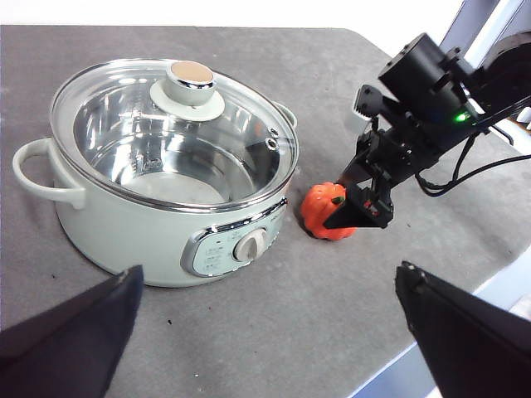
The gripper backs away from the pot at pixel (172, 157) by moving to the right.
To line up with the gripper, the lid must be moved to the right in this image.
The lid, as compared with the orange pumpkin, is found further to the left in the image.
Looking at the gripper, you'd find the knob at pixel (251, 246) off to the left in this shot.
